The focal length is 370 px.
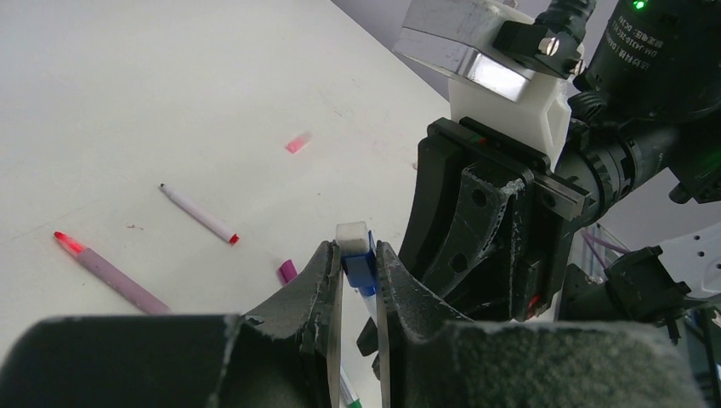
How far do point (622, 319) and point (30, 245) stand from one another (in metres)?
0.606

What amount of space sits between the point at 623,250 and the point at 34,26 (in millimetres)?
940

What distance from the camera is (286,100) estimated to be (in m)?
0.500

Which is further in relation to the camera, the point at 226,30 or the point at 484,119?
the point at 226,30

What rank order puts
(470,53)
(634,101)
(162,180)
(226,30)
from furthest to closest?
(226,30) → (162,180) → (634,101) → (470,53)

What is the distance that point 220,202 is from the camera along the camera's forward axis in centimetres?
35.8

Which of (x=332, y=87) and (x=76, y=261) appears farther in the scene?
(x=332, y=87)

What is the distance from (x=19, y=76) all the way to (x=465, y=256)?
0.426m

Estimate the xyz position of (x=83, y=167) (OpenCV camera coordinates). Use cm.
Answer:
(-24.3, -3.5, 31.5)

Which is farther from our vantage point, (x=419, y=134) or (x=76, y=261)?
(x=419, y=134)

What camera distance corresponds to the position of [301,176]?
0.430 metres

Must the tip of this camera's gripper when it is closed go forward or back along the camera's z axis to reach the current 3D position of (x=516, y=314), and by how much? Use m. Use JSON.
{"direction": "forward", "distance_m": 0.038}

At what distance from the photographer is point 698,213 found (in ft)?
2.177

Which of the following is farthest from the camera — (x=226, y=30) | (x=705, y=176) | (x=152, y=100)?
(x=226, y=30)

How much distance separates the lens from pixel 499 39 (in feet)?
0.375

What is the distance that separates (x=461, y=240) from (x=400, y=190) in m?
0.342

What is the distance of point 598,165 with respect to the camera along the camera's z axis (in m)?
0.176

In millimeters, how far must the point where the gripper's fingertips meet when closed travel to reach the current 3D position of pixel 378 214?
305

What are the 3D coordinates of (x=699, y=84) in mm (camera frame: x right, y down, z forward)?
(131, -48, 143)

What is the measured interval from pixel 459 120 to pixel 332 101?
0.401 m

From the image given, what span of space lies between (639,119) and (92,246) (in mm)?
362

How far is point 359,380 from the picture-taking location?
0.319 m

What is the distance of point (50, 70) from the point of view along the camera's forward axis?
1.164 ft

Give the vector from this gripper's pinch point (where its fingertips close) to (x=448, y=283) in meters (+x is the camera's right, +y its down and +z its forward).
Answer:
(0.039, 0.016, 0.018)

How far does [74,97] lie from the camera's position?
35.0cm

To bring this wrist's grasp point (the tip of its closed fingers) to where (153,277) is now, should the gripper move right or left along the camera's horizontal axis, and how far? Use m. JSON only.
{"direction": "left", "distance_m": 0.166}

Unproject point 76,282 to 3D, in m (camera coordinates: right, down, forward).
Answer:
(-0.208, 0.054, 0.263)
